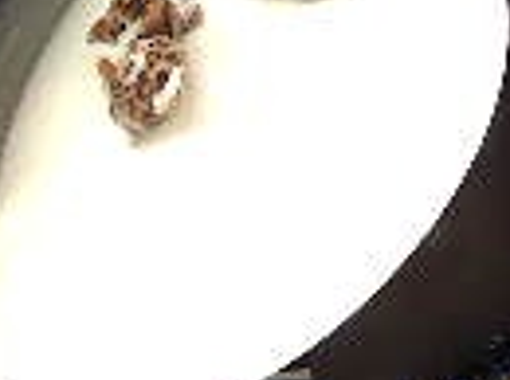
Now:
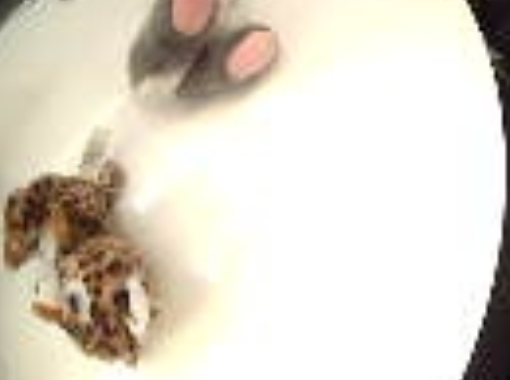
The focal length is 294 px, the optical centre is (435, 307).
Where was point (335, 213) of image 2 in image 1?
[336, 101]
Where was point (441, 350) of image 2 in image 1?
[375, 246]
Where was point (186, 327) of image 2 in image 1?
[189, 136]
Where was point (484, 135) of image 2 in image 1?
[477, 99]
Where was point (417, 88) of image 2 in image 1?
[438, 46]
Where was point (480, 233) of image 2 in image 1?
[445, 167]
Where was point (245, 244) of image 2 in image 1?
[261, 96]
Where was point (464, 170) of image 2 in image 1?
[450, 116]
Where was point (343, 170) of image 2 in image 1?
[356, 76]
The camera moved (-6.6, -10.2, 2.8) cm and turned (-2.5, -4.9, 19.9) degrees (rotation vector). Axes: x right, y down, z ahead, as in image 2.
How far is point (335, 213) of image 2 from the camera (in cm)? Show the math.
Match in image 1: (336, 101)
Lens distortion: too large to triangulate
Depth by eye ≈ 23.1 cm
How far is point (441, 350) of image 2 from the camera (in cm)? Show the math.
Match in image 1: (375, 246)
Lens distortion: small
With the camera's turn undone = (375, 246) rotated by (2.5, 4.9, -19.9) degrees = (381, 254)
Parallax in y = 254 − 350 = -96 px
Pixels from centre = 254 − 307 = -53 px
Depth = (focal length × move down − pixels from centre × move ahead) / parallax = (294 × (-10.2) − (-53) × 2.8) / (-96) = (-2998.8 − (-148.4)) / (-96) = -2850.4 / (-96) = 29.7 cm
